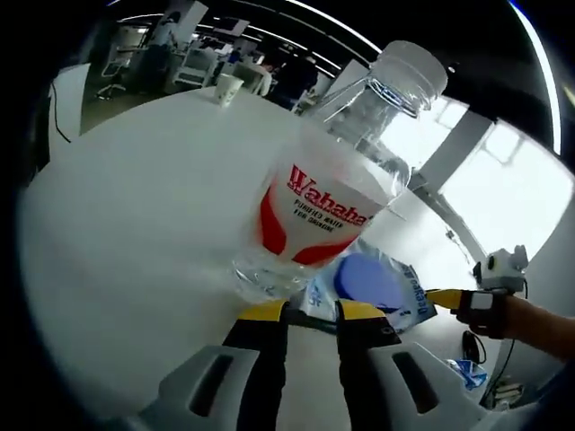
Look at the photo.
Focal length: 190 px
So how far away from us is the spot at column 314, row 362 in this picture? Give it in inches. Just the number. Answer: 4.6
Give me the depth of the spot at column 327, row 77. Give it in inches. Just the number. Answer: 173.4
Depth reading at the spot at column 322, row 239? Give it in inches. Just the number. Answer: 3.3
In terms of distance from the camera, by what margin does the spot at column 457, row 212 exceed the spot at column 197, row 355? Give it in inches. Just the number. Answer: 77.9
